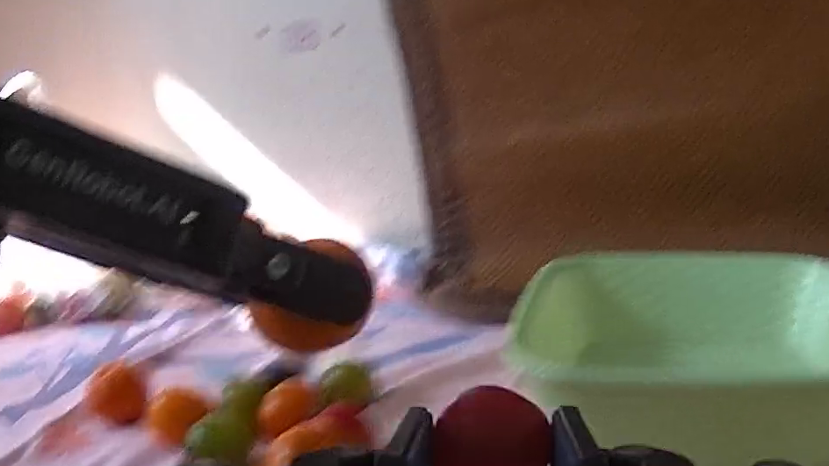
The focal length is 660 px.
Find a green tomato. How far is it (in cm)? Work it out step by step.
Location: (344, 380)
Opposite edges: (318, 383), (373, 383)
Size in pixels = 373 − 318 = 55 px
Real size ≈ 2.8 cm
Distance from the camera = focal length × real size / size in pixels = 660 × 2.8 / 55 = 33.6 cm
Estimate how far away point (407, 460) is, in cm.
10.5
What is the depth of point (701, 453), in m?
0.243
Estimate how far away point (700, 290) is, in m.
0.375
